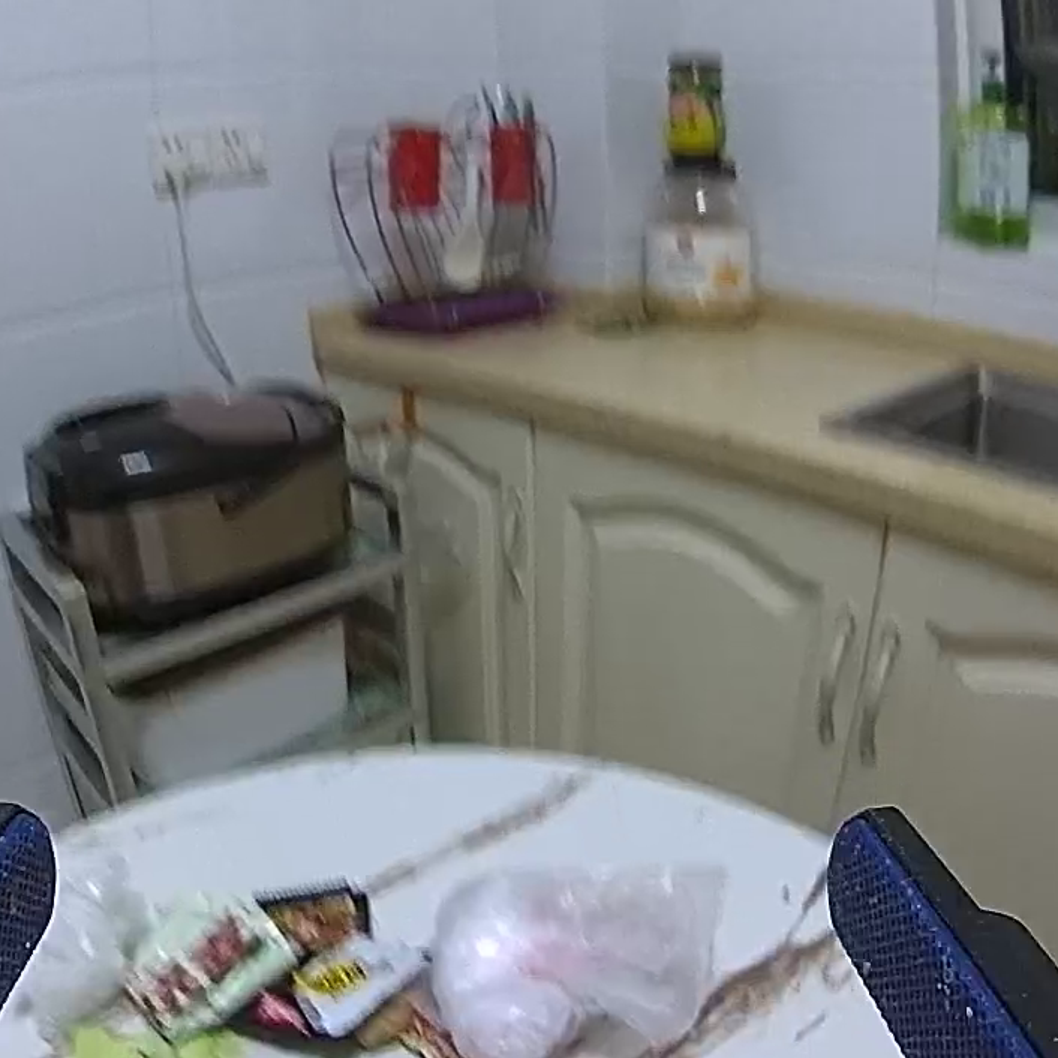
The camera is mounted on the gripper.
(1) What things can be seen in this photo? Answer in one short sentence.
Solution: There is a cooker on a rack, a utensil holder, jars, a green bottle, a sink, cabinets, and a table with bags and snack packets.
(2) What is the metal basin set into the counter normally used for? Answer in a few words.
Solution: Washing dishes and food
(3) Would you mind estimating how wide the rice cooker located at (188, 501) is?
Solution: 24.6 centimetres
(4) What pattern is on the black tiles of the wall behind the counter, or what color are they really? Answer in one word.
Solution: White
